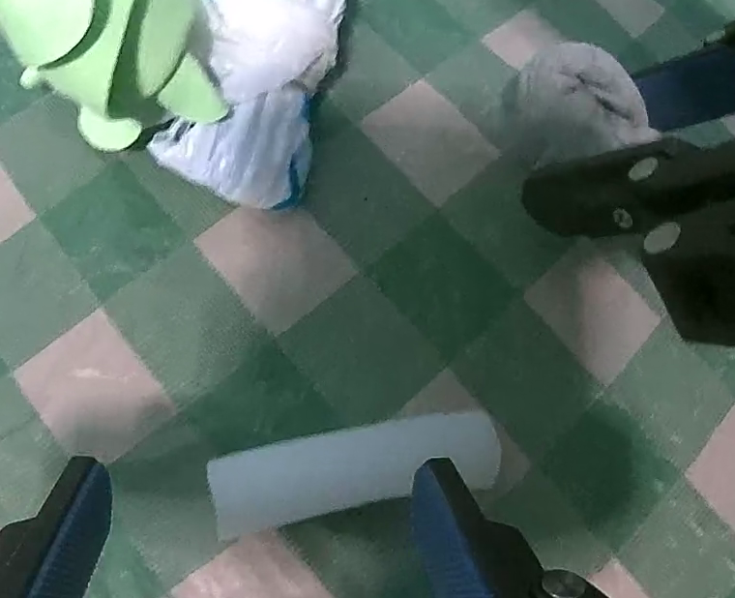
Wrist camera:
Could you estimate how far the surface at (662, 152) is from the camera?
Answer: 10.4 cm
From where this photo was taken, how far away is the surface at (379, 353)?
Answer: 15.2 cm
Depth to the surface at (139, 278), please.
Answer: 14.6 cm
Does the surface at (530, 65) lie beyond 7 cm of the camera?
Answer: yep
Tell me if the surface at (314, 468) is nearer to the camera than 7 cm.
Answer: nope
